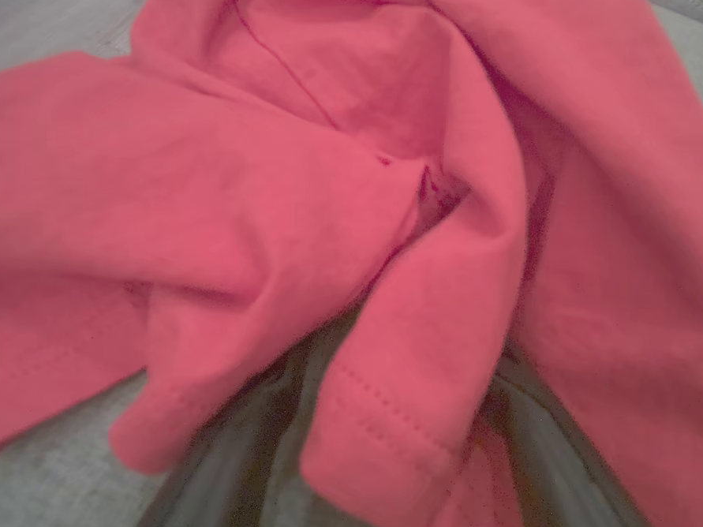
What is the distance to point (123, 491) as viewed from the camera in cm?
7.7

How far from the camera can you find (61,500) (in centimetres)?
7.7

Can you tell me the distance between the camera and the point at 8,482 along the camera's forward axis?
0.255 feet

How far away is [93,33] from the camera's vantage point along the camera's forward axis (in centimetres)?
15.7

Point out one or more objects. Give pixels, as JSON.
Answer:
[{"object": "garment", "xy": [323, 177]}]

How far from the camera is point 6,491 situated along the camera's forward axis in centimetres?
7.7

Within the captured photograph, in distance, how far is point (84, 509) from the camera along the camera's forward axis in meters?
0.076

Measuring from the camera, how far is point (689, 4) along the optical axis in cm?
19.1

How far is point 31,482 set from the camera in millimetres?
78
